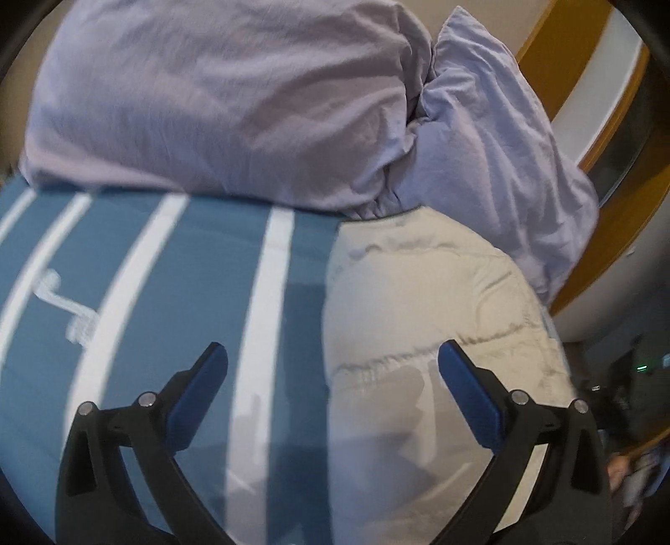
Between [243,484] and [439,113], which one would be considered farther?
[439,113]

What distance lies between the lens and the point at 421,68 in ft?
0.843

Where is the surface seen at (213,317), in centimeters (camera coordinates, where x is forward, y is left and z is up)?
(19.9, 10.2, -3.7)

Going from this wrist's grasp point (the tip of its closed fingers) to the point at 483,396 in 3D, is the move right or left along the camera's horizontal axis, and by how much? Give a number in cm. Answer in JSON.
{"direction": "right", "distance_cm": 5.1}

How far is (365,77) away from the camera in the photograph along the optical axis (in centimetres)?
24.4

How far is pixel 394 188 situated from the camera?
1.144 ft

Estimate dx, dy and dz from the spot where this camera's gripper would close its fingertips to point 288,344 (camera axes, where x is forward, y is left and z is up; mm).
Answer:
(82, 39, -26)

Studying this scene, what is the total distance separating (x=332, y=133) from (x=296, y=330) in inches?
8.40

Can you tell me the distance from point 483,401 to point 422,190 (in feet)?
1.030

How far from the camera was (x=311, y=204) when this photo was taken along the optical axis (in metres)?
0.323

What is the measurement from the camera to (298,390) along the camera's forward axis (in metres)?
0.190

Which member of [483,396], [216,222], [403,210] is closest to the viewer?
[483,396]

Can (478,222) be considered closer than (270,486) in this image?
No

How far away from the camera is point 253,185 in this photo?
0.279m

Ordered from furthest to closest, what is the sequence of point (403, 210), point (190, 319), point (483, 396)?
point (403, 210) > point (190, 319) > point (483, 396)

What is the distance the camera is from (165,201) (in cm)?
24.7

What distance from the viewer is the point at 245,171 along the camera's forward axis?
260 mm

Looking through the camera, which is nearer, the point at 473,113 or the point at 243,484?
the point at 243,484

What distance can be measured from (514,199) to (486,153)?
0.084 meters

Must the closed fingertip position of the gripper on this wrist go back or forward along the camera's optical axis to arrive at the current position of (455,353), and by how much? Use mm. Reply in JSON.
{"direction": "back", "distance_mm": 36}

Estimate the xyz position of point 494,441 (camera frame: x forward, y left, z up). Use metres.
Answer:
(0.056, -0.051, -0.053)

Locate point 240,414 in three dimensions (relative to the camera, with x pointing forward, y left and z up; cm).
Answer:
(16.1, 6.9, -10.4)

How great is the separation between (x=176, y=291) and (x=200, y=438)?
0.125m

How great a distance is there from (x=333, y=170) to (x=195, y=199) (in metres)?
0.175

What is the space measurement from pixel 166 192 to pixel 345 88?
24.7 centimetres

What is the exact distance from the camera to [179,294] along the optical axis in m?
0.197

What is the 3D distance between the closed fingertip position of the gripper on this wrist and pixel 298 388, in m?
0.089
